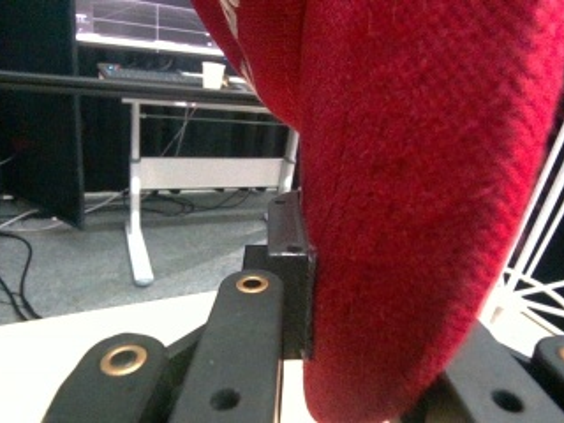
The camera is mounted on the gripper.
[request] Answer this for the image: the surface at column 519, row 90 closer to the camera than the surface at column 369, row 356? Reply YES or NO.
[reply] YES
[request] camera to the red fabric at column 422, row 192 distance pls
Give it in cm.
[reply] About 5.5 centimeters
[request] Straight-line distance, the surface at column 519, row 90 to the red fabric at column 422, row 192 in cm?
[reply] About 1.7 centimeters
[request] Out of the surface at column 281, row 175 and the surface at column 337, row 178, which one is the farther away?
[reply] The surface at column 281, row 175
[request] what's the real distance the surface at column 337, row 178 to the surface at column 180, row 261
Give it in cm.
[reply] About 164.3 centimeters
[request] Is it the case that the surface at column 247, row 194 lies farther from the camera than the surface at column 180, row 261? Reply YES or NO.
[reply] YES
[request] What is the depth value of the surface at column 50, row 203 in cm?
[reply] About 155.8 centimeters
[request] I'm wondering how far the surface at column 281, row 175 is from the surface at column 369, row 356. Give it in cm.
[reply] About 182.8 centimeters
